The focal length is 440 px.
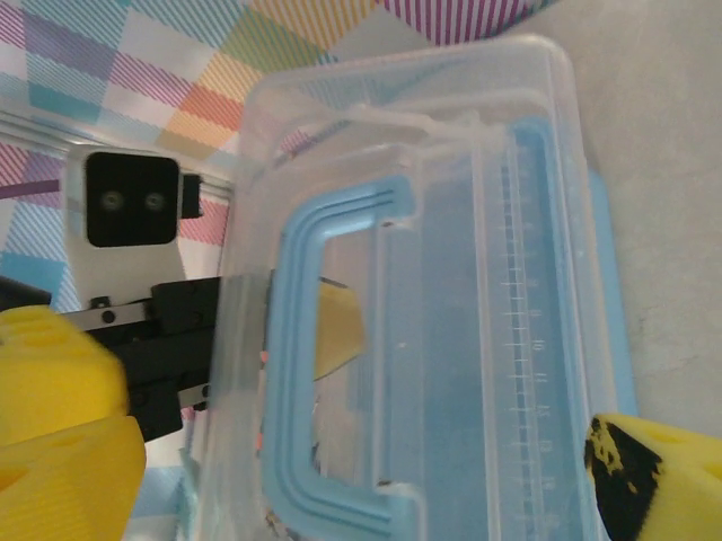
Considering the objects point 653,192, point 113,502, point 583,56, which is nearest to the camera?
point 113,502

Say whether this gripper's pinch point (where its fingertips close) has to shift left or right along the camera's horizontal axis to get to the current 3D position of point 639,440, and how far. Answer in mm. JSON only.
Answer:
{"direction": "right", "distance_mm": 48}

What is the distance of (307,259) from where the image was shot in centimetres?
17.6

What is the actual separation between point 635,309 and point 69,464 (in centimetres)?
26.3

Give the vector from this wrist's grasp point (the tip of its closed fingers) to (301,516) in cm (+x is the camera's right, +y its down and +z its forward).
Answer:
(-2.0, 4.7, 5.5)

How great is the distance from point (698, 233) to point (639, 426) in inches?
7.68

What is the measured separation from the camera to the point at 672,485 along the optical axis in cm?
6.8

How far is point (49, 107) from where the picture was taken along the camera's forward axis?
0.676 metres

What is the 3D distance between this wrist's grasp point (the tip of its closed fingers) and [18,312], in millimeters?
122

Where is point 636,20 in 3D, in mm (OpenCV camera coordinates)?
(175, -157, 273)

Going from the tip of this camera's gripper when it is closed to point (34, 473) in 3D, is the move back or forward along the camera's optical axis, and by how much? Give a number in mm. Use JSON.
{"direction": "back", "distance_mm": 25}

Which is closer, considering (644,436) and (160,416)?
(644,436)

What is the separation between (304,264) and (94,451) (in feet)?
0.350

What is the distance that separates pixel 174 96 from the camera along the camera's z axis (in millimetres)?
585

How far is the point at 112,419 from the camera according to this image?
3.36 inches

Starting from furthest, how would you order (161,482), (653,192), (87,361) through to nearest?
(161,482)
(653,192)
(87,361)

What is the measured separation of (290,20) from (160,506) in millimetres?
850

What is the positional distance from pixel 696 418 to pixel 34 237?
0.884 metres

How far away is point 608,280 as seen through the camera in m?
0.253

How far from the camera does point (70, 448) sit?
0.076m

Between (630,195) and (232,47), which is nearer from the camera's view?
(630,195)

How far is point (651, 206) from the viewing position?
0.245m

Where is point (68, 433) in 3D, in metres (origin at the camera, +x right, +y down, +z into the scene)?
(-0.054, 0.030, 0.082)

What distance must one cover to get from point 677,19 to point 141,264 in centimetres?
32.3

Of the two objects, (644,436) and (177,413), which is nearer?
(644,436)

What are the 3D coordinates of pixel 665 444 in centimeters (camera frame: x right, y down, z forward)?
(5.2, 2.9, 7.4)

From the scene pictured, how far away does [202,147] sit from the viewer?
74.1cm
